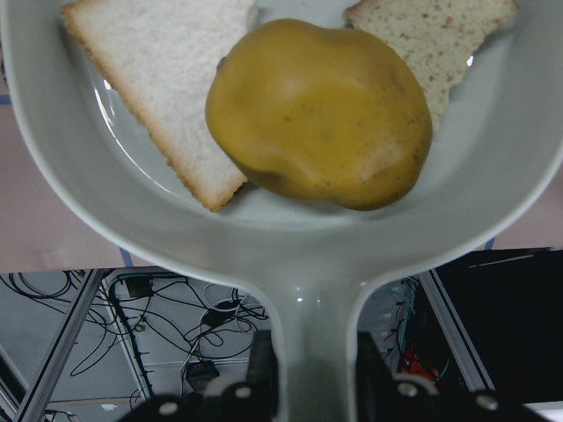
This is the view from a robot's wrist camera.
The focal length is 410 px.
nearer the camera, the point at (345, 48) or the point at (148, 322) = the point at (345, 48)
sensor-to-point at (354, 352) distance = 135 mm
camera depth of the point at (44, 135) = 153 mm
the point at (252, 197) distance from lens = 203 mm
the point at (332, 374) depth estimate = 134 mm
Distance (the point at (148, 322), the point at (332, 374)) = 1605 mm
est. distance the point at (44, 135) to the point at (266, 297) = 103 mm
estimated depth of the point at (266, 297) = 148 mm
